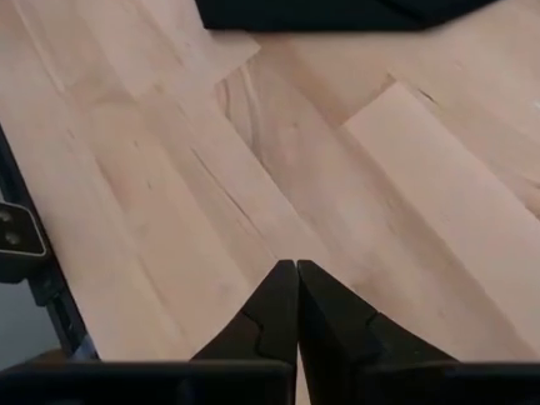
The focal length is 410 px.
Question: Tell me the distance from the viewpoint to the point at 143,204. I need it in cm.
Answer: 26.1 centimetres.

Question: Distance, the table at 296,216 to the point at 509,236? I need it in cm.
Answer: 10.7 centimetres.

Question: Compute the depth of the table at 296,216 in camera coordinates. I need it in cm.
Answer: 23.0 centimetres.

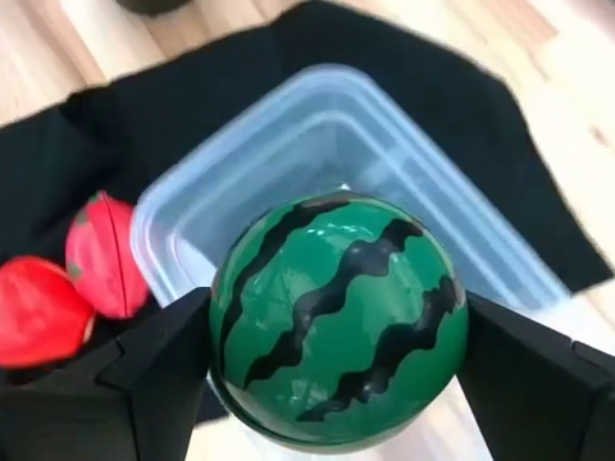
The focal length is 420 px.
Question: Tell me the distance from the viewpoint to the dark-green striped ball at 333,334. I need it in cm.
Answer: 7.7 centimetres.

Question: Distance, the dark-green striped ball at 333,334 to the point at 86,224? I need it in cm.
Answer: 18.4 centimetres.

Question: Compute the depth of the point at 310,58 in camera coordinates. I need it in cm.
Answer: 27.1 centimetres.

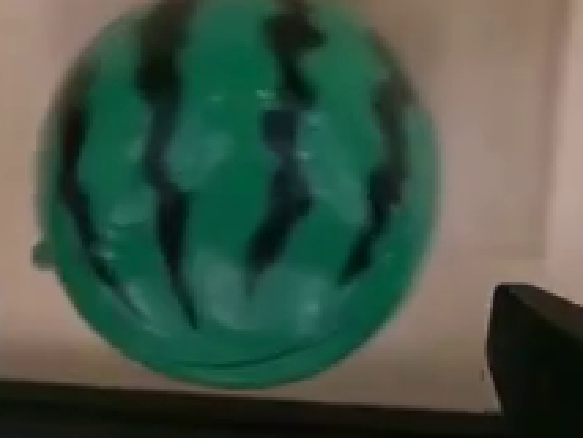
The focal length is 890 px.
Question: Tell me the distance from the viewpoint to the watermelon at 236,184. I need it in cm.
Answer: 10.6 centimetres.

Question: Distance, the watermelon at 236,184 to the point at 406,31? I need it in cm.
Answer: 5.9 centimetres.

Question: Compute the depth of the point at 247,376 in camera coordinates. I need it in cm.
Answer: 11.5 centimetres.

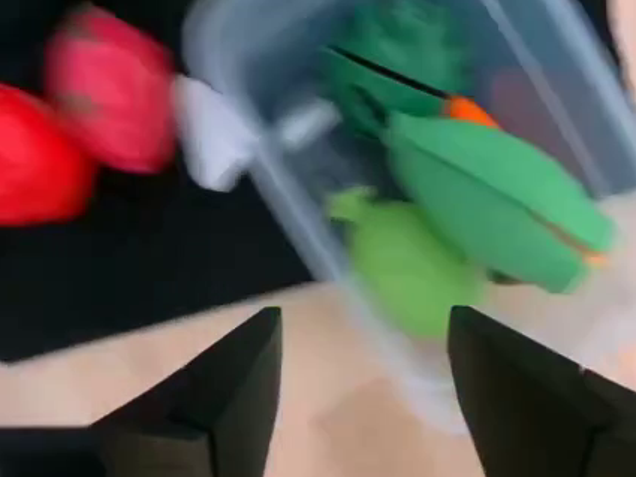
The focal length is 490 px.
Question: Tell me the distance from the viewpoint to the point at 223,87. I need it in cm.
Answer: 15.6 centimetres.

Question: Distance, the point at 606,192 to the tupperware at 600,150? I need it in cm.
Answer: 2.1 centimetres.

Question: Compute the depth of the tupperware at 600,150 in camera coordinates. I need it in cm.
Answer: 19.1 centimetres.

